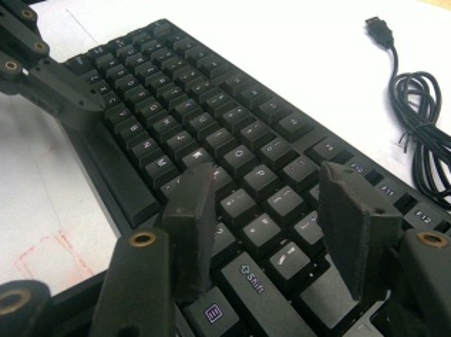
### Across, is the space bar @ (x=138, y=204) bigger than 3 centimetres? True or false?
False.

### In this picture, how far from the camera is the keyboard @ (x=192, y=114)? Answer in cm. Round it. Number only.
20

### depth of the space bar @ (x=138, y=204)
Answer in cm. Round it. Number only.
16

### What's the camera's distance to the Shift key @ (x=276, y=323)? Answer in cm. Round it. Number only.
12

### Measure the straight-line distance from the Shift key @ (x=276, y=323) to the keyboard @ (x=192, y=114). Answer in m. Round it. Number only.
0.13

